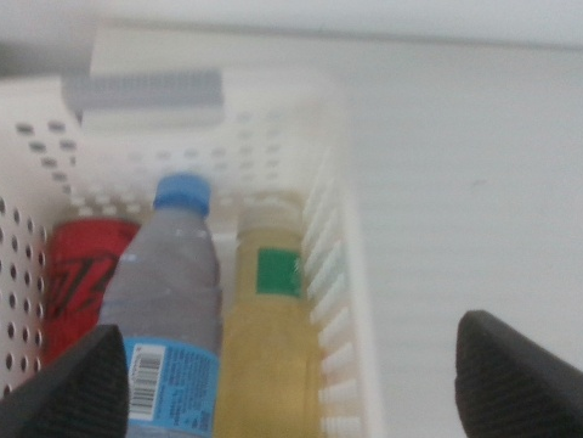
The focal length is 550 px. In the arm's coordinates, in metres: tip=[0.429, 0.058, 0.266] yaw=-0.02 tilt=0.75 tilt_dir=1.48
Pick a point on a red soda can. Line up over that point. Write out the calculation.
Red soda can: at (85, 279)
Where the gripper would land: (273, 409)
Error right in the picture ~ -0.109 m
Error up in the picture ~ 0.077 m
Picture right, in the arm's axes = (cos(yaw), sin(yaw)) = (cos(-0.02), sin(-0.02)) = (1.000, -0.020)
Picture up, in the arm's axes = (-sin(yaw), cos(yaw)) = (0.020, 1.000)
Move = error right * picture right + error up * picture up = -0.109 * (1.000, -0.020) + 0.077 * (0.020, 1.000) = (-0.107, 0.079) m
Target = tip + move = (0.429, 0.058) + (-0.107, 0.079) = (0.322, 0.137) m
Distance to move = sqrt((-0.107)**2 + 0.079**2) = 0.133 m
Lined up before moving (within 0.02 m)? 0.133 >= 0.02, so no
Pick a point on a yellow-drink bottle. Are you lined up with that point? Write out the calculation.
Yellow-drink bottle: at (271, 327)
Where the gripper would land: (273, 409)
Error right in the picture ~ 0.000 m
Error up in the picture ~ 0.041 m
Picture right, in the arm's axes = (cos(yaw), sin(yaw)) = (cos(-0.02), sin(-0.02)) = (1.000, -0.020)
Picture up, in the arm's axes = (-sin(yaw), cos(yaw)) = (0.020, 1.000)
Move = error right * picture right + error up * picture up = 0.000 * (1.000, -0.020) + 0.041 * (0.020, 1.000) = (0.001, 0.041) m
Target = tip + move = (0.429, 0.058) + (0.001, 0.041) = (0.430, 0.099) m
Distance to move = sqrt(0.001**2 + 0.041**2) = 0.041 m
Lined up (within 0.02 m)? 0.041 >= 0.02, so no
